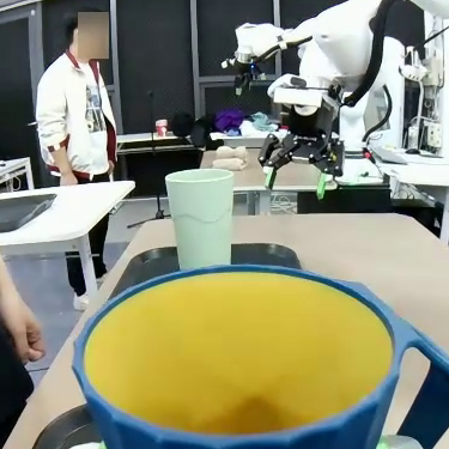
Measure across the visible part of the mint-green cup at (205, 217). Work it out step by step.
Real size: about 7.4 cm
Endpoints: (173, 222), (232, 213)
Apparent size = sqrt((232 - 173)^2 + (222 - 213)^2) = 60 px
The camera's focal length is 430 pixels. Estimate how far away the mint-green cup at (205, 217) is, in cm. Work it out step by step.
Depth = focal length * real size / apparent size = 430 * 7.4 / 60 = 53.0 cm
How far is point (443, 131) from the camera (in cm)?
414.2
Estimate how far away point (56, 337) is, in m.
2.08
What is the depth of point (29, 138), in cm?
435.3
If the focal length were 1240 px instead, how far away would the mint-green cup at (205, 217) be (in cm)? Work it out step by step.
Depth = focal length * real size / apparent size = 1240 * 7.4 / 60 = 152.9 cm
